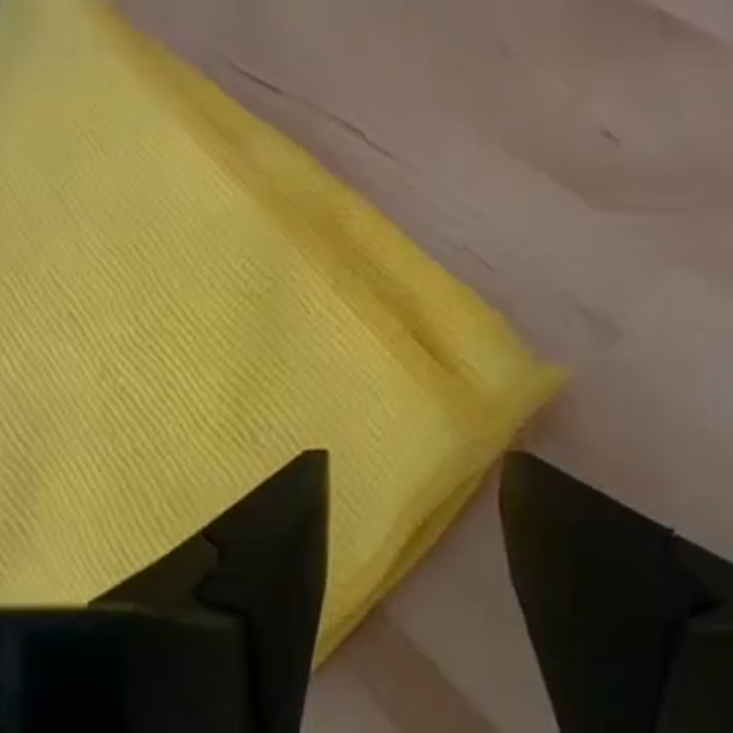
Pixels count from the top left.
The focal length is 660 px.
**Question:** What's the approach-axis offset to the yellow towel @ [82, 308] from the fingertips in centimeters? Answer in JSON.
**Answer:** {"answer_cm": 6.9}

**Question:** Work out how far left or right the yellow towel is from the claw. Report lengths in centimeters. Answer in JSON. Count left as positive.
**Answer:** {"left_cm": 8.5}

**Question:** In the camera's picture, would you move the gripper up or down to point at the yellow towel? Answer in JSON.
**Answer:** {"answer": "up"}

